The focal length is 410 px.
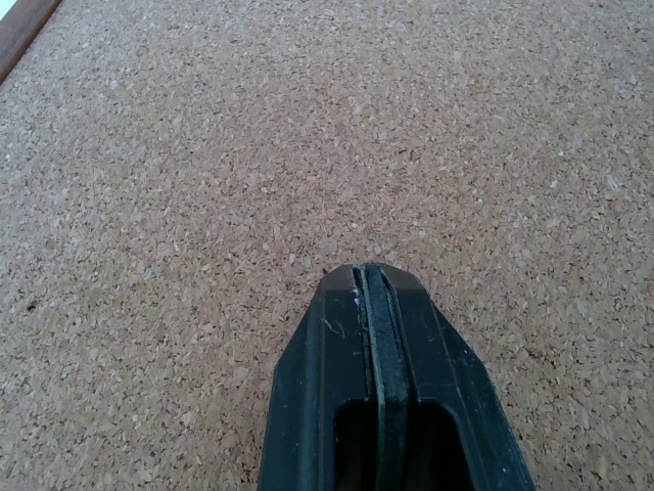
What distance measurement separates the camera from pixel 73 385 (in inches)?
3.95

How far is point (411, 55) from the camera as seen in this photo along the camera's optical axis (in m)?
0.15

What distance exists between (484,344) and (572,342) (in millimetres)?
21

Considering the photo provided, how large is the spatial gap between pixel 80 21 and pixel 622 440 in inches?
9.29

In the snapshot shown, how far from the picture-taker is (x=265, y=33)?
0.16 m

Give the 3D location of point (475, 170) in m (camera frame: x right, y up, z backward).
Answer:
(0.045, 0.023, -0.122)

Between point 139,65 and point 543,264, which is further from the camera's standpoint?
point 139,65

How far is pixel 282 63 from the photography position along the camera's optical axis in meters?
0.15

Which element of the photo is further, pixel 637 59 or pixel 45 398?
pixel 637 59

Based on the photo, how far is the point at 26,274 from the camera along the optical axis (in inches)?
4.58

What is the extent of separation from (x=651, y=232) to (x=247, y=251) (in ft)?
0.36

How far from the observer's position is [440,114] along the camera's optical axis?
13.3 centimetres

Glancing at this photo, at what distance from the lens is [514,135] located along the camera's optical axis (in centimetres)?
12.7

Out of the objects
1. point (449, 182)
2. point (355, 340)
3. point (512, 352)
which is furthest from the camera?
point (449, 182)

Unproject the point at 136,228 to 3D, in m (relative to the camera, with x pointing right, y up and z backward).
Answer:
(-0.058, 0.006, -0.121)

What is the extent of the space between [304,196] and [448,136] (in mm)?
50

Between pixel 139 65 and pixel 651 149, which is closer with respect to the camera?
pixel 651 149

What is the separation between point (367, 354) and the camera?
65 mm

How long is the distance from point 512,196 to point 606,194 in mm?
27

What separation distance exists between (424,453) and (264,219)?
0.08m

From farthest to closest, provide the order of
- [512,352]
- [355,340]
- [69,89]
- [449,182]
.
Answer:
[69,89] > [449,182] > [512,352] > [355,340]

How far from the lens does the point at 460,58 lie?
14.5 cm

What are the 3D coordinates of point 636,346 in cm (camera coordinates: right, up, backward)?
(7.4, -2.4, -9.5)
